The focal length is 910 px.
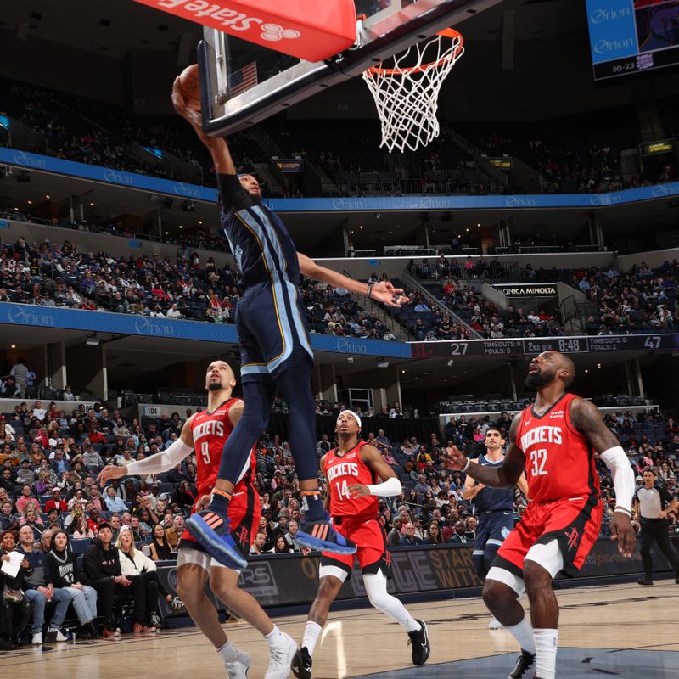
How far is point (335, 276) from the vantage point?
5367 mm

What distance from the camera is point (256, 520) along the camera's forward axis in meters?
6.30

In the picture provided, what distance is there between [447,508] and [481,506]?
36.0ft

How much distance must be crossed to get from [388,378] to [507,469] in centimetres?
3311

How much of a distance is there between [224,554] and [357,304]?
107 ft

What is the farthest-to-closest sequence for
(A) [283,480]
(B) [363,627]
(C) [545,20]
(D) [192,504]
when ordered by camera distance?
(C) [545,20] > (A) [283,480] > (D) [192,504] > (B) [363,627]

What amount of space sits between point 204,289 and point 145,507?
1785 centimetres

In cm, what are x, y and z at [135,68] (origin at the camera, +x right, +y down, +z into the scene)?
(-955, -1269, 4256)

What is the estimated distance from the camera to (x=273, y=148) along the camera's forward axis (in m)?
43.6

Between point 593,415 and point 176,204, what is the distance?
33.6 meters

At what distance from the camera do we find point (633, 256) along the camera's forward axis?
42312 mm

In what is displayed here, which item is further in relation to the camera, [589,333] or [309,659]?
[589,333]

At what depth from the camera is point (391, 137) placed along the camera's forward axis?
13742mm

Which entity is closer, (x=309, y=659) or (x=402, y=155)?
(x=309, y=659)

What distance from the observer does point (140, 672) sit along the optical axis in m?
7.23

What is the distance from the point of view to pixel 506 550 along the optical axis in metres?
5.76

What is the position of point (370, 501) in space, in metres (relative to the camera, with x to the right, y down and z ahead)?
(0.29, 1.51, 8.52)

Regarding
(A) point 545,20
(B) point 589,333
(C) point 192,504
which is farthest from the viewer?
(A) point 545,20

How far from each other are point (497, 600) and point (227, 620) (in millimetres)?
9028

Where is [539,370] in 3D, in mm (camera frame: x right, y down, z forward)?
(1300, 202, 5918)

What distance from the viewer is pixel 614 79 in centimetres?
3928

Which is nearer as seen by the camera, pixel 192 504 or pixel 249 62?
pixel 249 62

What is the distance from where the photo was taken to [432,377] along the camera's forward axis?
1651 inches
